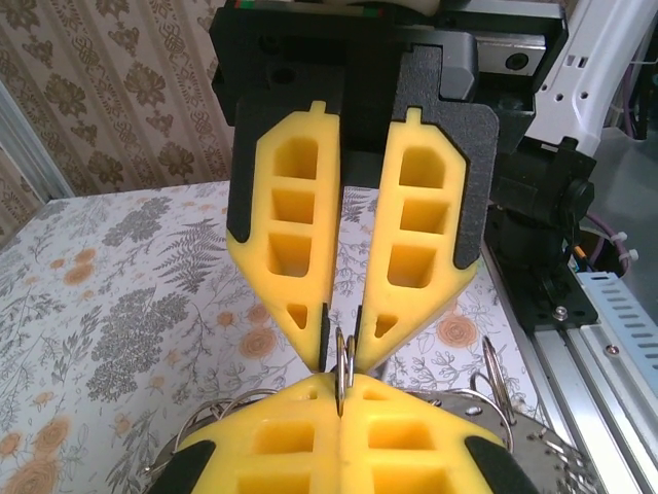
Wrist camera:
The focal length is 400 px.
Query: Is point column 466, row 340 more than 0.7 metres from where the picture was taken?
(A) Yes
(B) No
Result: B
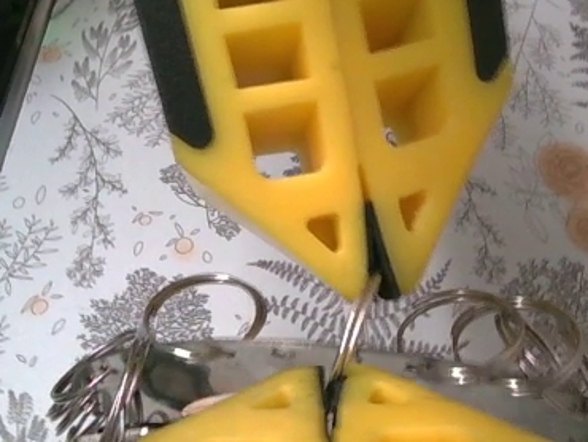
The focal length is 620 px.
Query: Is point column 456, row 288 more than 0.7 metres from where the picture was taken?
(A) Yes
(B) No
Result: B
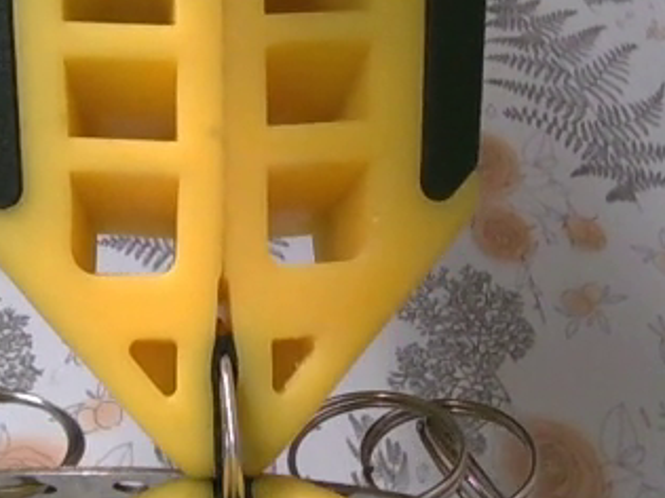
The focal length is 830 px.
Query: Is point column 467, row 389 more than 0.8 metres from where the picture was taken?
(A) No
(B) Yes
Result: A
